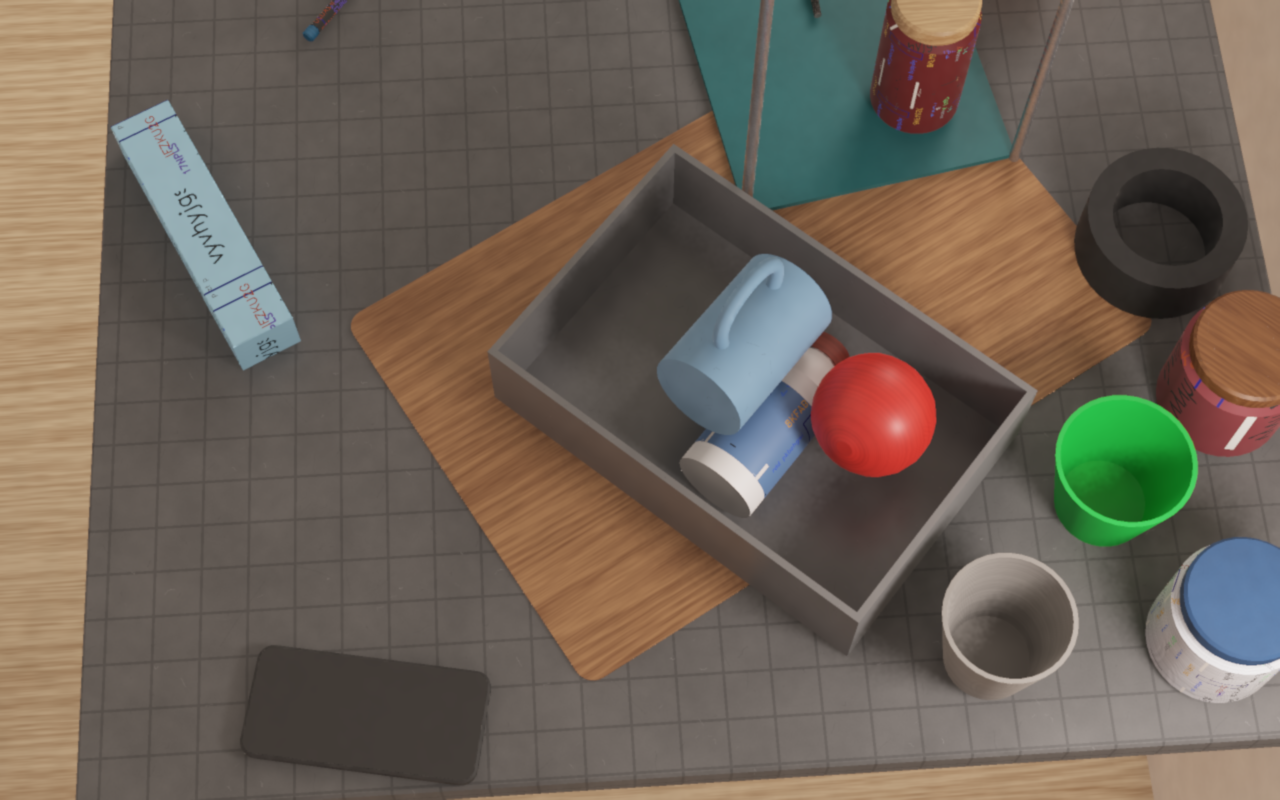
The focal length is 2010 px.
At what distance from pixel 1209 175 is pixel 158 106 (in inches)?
29.34

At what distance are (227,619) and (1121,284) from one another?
2.127ft

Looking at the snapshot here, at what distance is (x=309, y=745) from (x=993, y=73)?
2.283 ft

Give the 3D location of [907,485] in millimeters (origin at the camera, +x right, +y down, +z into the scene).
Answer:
(181, 58, 1359)

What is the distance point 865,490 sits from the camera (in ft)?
4.454

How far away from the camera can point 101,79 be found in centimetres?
257.1

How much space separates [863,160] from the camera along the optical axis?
1456mm

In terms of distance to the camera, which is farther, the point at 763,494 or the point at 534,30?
the point at 534,30

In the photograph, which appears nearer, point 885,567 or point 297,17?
point 885,567

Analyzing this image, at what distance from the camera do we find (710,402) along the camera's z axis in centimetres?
128.2

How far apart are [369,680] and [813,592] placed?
29.4cm

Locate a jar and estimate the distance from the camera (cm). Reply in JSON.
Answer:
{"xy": [1219, 621], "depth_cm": 122.8}

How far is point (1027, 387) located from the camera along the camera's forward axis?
1.309 meters

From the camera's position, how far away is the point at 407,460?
1.370 m

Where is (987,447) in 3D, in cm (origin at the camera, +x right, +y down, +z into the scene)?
(22.4, 3.1, 129.2)

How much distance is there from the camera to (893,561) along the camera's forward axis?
1337 mm

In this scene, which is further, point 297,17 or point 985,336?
point 297,17

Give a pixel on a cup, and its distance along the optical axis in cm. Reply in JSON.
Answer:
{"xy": [1006, 625], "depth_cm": 132.1}

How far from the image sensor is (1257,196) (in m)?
1.759
